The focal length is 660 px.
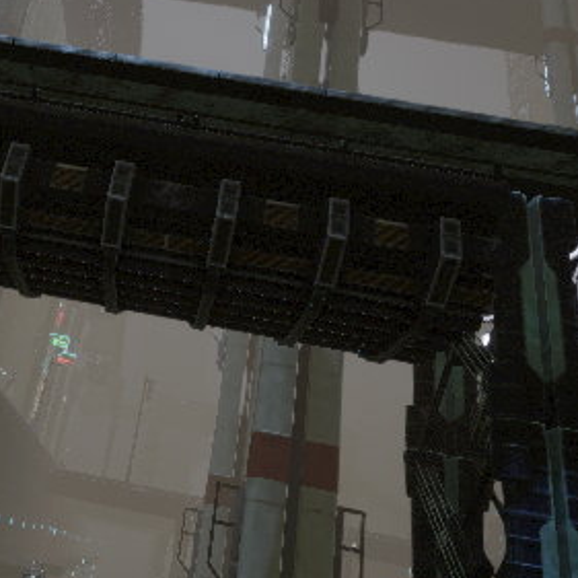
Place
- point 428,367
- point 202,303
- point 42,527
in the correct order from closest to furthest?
1. point 202,303
2. point 428,367
3. point 42,527

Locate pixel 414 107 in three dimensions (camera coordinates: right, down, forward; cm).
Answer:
(138, -213, 790)

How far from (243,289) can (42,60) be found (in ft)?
12.6

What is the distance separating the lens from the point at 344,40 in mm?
22755

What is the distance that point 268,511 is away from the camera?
1676 cm

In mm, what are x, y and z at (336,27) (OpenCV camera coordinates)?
(1523, -9151, 22867)

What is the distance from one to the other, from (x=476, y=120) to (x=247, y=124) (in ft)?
8.76

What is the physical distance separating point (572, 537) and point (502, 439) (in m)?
1.09

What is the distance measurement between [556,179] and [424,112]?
2306 millimetres

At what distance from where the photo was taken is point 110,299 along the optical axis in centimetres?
912

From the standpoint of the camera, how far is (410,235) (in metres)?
8.44

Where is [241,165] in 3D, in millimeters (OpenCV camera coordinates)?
(-625, -1561, 8131)

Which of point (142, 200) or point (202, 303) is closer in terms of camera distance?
point (142, 200)

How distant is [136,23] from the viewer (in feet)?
153

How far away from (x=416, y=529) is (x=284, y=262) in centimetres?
455

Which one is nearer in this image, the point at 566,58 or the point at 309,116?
the point at 309,116

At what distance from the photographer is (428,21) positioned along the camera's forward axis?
44.8m

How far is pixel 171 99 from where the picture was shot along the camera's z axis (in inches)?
317

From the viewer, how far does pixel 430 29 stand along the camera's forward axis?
45.5 metres

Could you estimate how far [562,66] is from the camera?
3878 centimetres

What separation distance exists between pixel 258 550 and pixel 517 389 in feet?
32.9

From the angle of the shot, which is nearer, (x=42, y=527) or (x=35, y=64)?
(x=35, y=64)

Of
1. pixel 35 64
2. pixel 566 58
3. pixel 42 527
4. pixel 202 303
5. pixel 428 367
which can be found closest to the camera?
pixel 35 64
